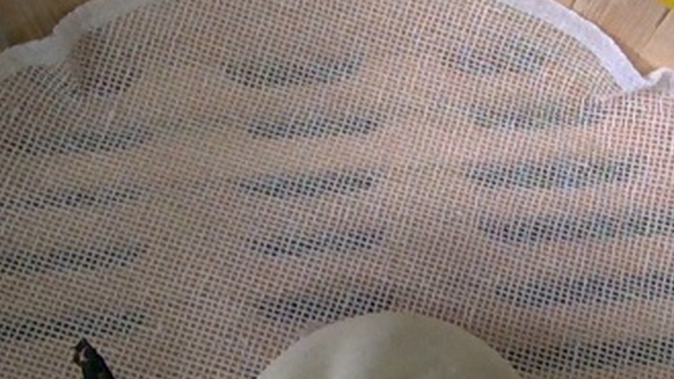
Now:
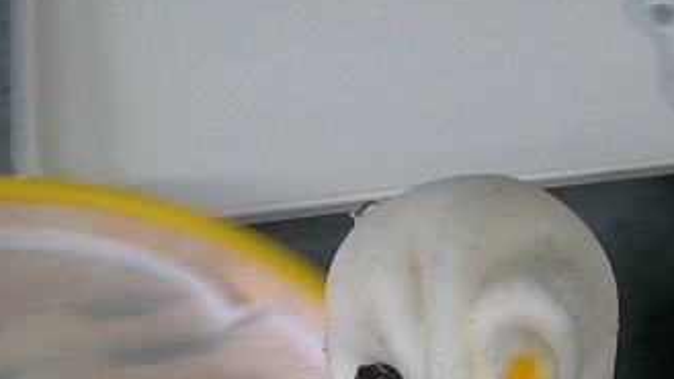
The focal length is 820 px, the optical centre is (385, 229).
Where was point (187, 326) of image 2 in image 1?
[569, 91]
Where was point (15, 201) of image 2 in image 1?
out of view
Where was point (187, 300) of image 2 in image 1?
[576, 59]
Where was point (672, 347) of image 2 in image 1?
out of view
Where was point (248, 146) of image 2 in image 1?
out of view
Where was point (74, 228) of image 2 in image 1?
out of view
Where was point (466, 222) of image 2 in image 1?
moved
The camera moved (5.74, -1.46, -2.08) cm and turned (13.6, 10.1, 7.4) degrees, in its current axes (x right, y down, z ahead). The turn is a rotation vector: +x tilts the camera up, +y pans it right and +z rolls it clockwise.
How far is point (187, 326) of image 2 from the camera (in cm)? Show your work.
Match in image 1: (569, 91)
Lens distortion: small
Corrected for the turn = (569, 91) rotated by (-13.6, -10.1, -7.4) degrees = (414, 275)
Parallax in x = 414 - 187 = 227 px
Pixels from centre = 414 - 385 = 29 px
Depth = (focal length · move right - pixels from centre · move ahead) / parallax = (820 · 5.74 - 29 · (-2.08)) / 227 = (4706.8 - (-60.32)) / 227 = 4767.12 / 227 = 21.0 cm
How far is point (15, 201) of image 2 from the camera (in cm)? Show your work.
Match in image 1: out of view, so can't triangulate
Estimated depth ≈ 19.2 cm
